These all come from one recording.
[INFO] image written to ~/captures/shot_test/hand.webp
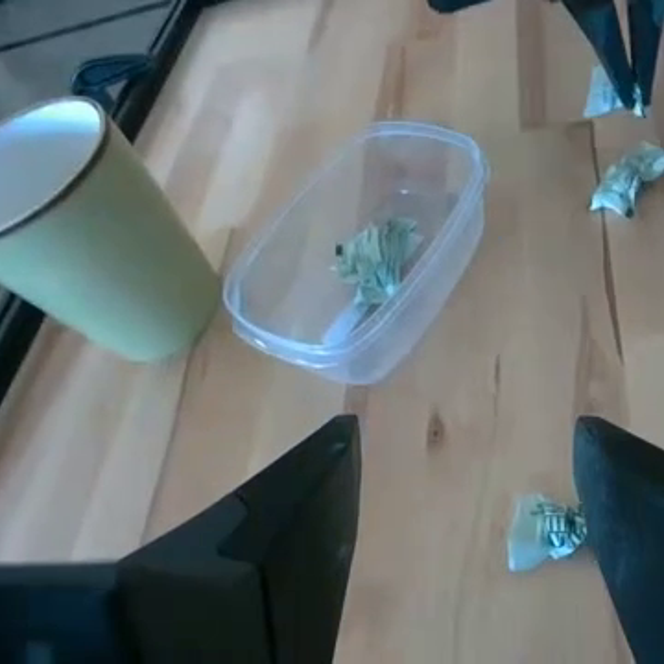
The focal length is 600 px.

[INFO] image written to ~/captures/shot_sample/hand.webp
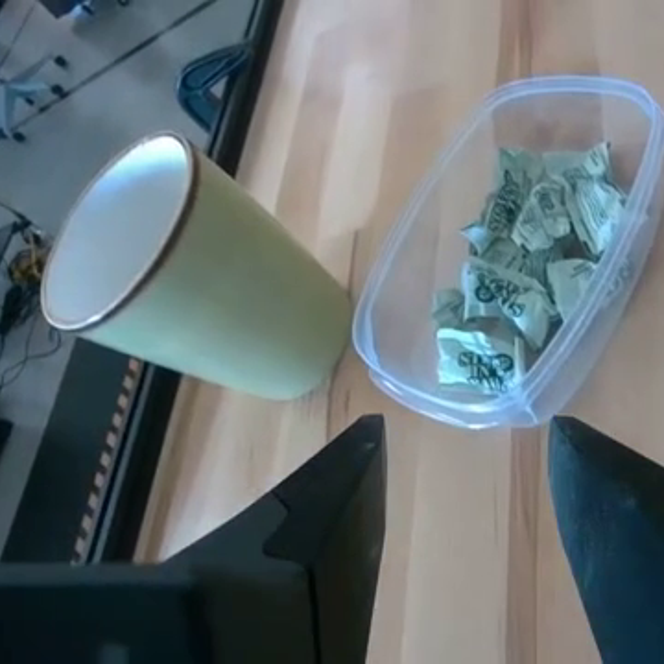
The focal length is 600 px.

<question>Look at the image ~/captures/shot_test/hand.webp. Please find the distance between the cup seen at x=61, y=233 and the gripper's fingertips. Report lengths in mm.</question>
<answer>231 millimetres.</answer>
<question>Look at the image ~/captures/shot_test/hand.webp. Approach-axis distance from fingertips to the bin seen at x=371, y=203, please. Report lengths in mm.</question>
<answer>268 millimetres.</answer>
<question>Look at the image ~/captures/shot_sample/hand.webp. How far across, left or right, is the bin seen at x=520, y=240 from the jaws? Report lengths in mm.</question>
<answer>33 millimetres right.</answer>
